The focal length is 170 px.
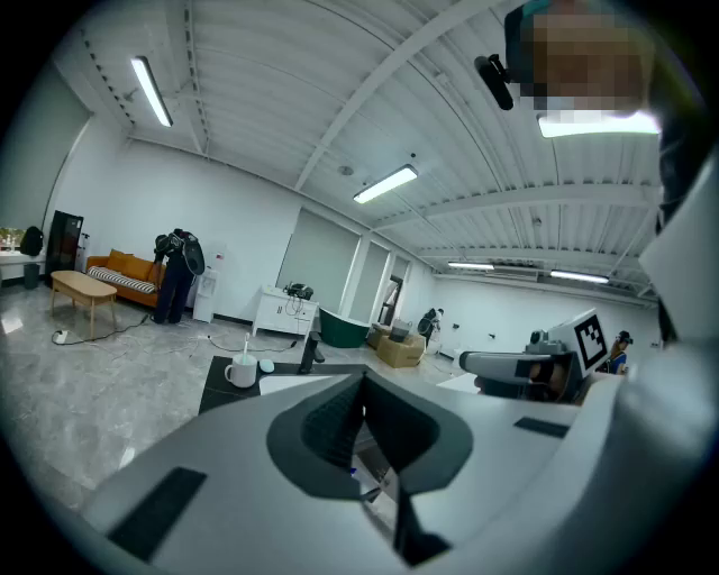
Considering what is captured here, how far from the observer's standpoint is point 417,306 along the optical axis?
17.261ft

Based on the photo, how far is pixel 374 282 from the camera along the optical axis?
4.435 m

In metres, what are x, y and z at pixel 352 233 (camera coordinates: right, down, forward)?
(-0.199, -1.337, 3.908)

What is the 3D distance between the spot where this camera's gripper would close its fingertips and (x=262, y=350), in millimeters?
2546

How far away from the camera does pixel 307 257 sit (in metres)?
3.390

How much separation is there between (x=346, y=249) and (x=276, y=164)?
7.422ft

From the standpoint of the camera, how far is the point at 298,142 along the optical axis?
1788mm

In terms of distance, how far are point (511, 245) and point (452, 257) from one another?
4.822 feet

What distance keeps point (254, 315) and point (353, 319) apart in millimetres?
2274

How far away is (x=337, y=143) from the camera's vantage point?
5.667 feet

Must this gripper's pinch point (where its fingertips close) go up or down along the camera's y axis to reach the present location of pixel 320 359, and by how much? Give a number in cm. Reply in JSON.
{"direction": "down", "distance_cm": 22.8}

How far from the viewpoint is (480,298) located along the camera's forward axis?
4.286m

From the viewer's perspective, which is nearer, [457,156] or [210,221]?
[457,156]

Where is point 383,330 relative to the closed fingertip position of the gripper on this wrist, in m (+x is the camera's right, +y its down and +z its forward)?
(0.503, 0.872, 3.555)

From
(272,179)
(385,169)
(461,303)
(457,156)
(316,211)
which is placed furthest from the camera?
(461,303)

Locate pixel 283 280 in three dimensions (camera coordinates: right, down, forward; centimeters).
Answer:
(-151.8, -17.6, 317.2)

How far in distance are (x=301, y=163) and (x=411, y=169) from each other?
181.1cm

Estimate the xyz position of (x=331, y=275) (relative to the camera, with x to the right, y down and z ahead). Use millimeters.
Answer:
(-644, -302, 3771)

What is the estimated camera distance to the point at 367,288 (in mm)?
4341

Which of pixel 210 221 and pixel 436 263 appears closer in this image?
pixel 210 221

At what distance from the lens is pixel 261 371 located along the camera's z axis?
1.943ft

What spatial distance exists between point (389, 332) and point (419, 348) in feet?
2.372

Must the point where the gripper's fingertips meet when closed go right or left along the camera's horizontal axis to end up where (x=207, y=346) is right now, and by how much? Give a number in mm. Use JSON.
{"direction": "left", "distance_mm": 1880}

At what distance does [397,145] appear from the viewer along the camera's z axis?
1560 millimetres

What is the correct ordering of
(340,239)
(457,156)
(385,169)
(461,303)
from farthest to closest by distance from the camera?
(461,303) → (340,239) → (385,169) → (457,156)

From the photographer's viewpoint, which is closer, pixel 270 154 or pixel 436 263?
pixel 270 154

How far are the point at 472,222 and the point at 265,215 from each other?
3734mm
